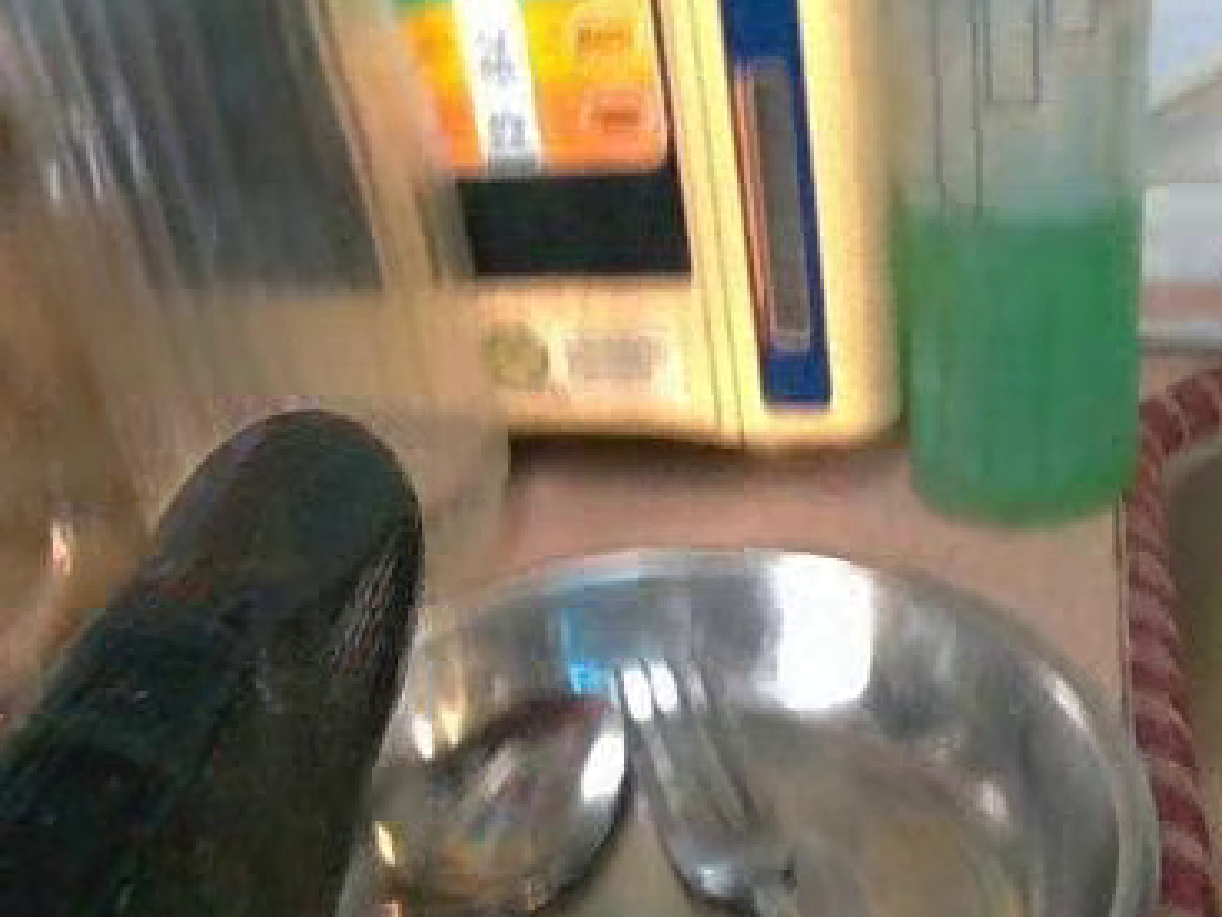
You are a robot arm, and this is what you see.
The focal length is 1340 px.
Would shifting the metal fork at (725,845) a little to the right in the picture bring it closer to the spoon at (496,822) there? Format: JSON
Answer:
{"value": "no"}
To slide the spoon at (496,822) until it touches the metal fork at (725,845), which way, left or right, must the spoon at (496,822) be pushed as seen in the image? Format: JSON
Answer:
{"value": "right"}
